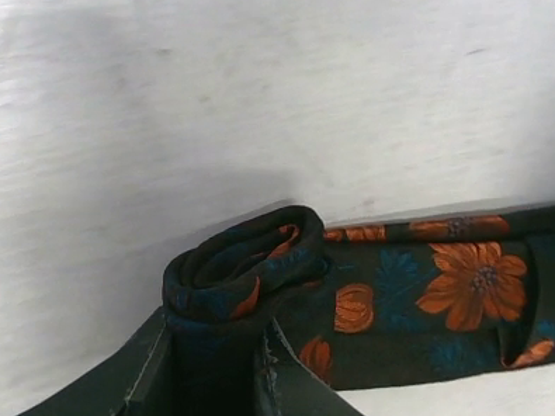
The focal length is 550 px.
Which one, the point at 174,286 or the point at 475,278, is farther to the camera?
the point at 475,278

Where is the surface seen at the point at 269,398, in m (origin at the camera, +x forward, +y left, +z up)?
(0.084, 0.001, -0.030)

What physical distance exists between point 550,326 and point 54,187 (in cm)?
17.4

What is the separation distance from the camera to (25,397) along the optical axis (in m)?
0.159

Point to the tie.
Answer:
(462, 284)

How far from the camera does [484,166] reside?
199 millimetres

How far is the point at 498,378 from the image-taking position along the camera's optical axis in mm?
228

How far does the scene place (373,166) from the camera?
18.3 cm

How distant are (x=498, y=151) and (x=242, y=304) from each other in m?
0.119

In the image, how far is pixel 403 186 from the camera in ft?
0.620

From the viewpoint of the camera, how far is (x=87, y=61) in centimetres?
14.5

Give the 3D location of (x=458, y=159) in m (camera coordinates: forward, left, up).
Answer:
(0.194, -0.061, 0.016)

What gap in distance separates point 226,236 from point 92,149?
4.4 centimetres

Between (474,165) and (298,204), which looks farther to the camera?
(474,165)

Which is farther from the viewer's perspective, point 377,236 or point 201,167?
point 377,236

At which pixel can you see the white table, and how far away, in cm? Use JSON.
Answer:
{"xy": [210, 58], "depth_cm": 15.6}

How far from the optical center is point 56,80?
143 mm

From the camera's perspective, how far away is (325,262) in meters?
0.167

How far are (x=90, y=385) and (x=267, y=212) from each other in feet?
0.313
